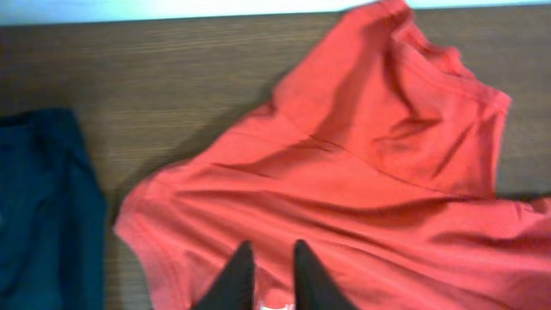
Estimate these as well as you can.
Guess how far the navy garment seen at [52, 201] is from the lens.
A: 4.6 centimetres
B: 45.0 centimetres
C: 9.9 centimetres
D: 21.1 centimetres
D

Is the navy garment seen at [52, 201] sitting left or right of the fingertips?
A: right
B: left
B

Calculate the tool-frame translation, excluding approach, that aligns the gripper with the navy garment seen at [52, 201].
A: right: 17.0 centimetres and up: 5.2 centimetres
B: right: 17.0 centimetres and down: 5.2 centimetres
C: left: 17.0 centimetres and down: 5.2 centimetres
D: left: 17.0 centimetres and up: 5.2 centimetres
C

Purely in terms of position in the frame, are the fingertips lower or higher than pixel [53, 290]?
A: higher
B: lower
A

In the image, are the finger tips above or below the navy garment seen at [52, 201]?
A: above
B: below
B

